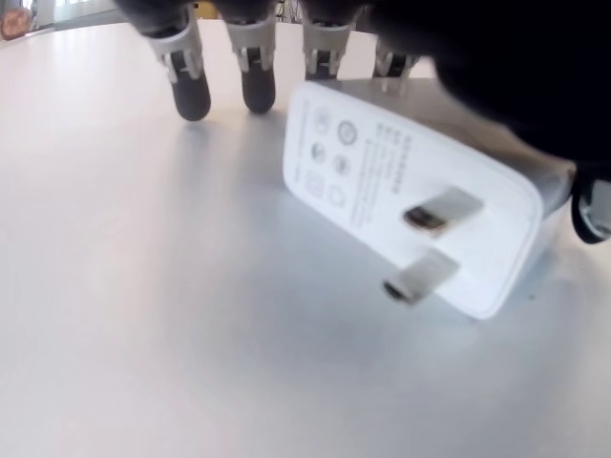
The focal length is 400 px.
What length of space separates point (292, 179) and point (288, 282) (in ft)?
0.099

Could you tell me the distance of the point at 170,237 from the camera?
0.257 ft

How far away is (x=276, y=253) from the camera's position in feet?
0.256

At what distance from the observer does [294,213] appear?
89mm

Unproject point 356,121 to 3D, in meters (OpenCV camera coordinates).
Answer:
(0.010, -0.021, 0.072)

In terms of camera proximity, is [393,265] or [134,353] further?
[393,265]

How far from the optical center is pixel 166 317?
0.062 meters

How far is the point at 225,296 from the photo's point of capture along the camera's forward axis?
0.067 m

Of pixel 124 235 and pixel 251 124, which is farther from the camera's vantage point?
pixel 251 124

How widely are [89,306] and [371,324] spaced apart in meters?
0.049

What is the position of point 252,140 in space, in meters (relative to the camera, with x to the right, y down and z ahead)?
(-0.016, -0.029, 0.119)

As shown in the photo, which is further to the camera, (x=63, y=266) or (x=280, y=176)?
(x=280, y=176)

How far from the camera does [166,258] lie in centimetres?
7.3

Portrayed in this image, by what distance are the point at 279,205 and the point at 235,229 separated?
1.3 centimetres

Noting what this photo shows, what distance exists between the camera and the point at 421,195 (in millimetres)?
66

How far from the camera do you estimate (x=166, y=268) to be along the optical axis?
0.071 metres

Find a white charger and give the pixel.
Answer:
[410,230]

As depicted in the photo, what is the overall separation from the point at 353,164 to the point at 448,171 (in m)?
0.021
